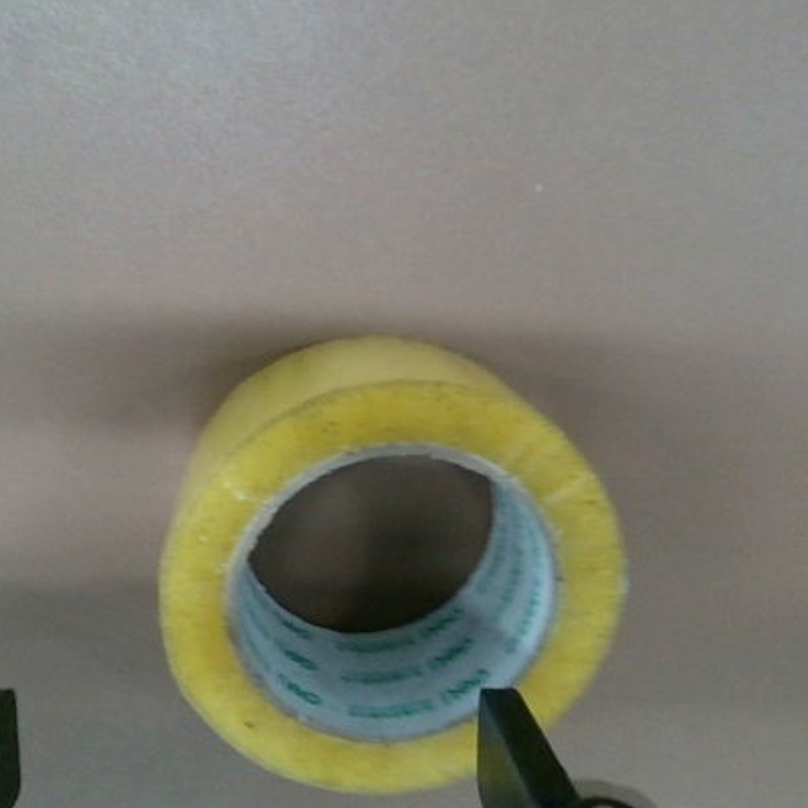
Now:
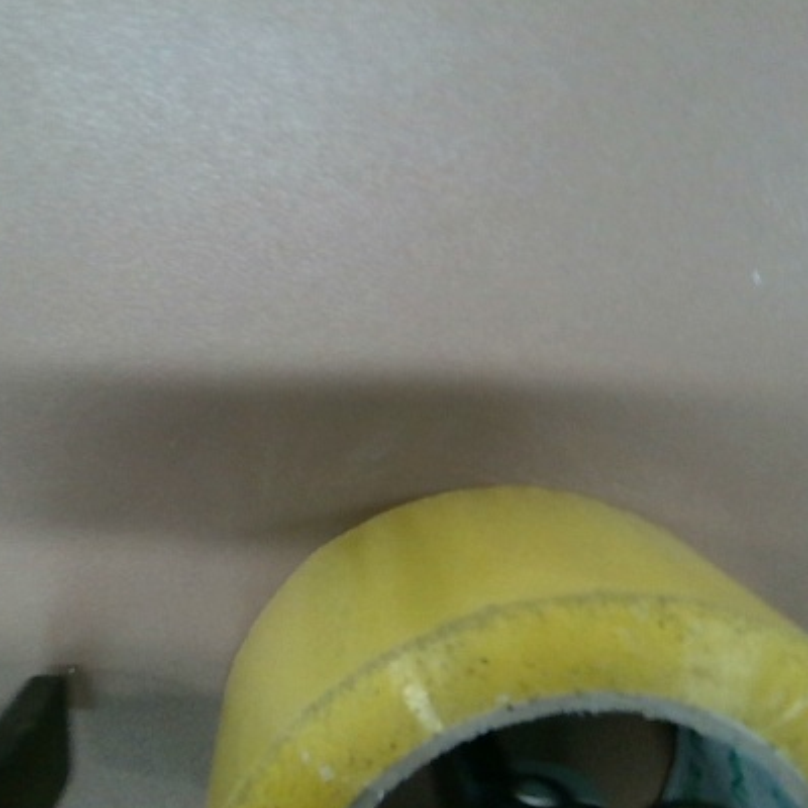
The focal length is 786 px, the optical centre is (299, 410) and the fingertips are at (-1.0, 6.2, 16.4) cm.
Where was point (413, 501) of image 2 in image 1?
[307, 347]
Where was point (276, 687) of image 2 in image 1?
[211, 456]
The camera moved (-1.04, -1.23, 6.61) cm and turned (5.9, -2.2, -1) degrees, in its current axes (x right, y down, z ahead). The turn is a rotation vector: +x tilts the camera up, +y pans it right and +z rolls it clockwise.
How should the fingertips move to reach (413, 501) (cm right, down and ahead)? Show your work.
Match in image 1: (307, 347)
Lens distortion: small
With the camera's turn undone = (307, 347) rotated by (-5.9, 2.2, 1) degrees = (338, 428)
Disparity in x = 338 - 413 = -75 px
Pixels from centre = 338 - 299 = 39 px
Depth = (focal length * move right - pixels from centre * move ahead) / disparity = (786 * (-1.04) - 39 * 6.61) / (-75) = (-817.44 - 257.79) / (-75) = -1075.23 / (-75) = 14.3 cm
Right of the camera = (x - centre x) * depth / focal length = (413 - 299) * 14.3 / 786 = 2.1 cm
Down from the camera = (y - centre y) * depth / focal length = (501 - 410) * 14.3 / 786 = 1.7 cm
Offset = (right, down, depth) - fingertips = (2.1, 1.7, 14.3) - (-1.0, 6.2, 16.4) = (3.1, -4.5, -2.1) cm
Between the fingers? no
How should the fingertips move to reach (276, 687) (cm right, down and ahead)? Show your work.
Match in image 1: (211, 456)
Lens distortion: small
With the camera's turn undone = (211, 456) rotated by (-5.9, 2.2, 1) degrees = (239, 536)
Disparity in y = 536 - 687 = -151 px
Pixels from centre = 536 - 410 = 126 px
Depth = (focal length * move down - pixels from centre * move ahead) / disparity = (786 * (-1.23) - 126 * 6.61) / (-151) = (-966.78 - 832.86) / (-151) = -1799.64 / (-151) = 11.9 cm
Right of the camera = (x - centre x) * depth / focal length = (276 - 299) * 11.9 / 786 = -0.3 cm
Down from the camera = (y - centre y) * depth / focal length = (687 - 410) * 11.9 / 786 = 4.2 cm
Offset = (right, down, depth) - fingertips = (-0.3, 4.2, 11.9) - (-1.0, 6.2, 16.4) = (0.7, -2.0, -4.5) cm
Between the fingers? no
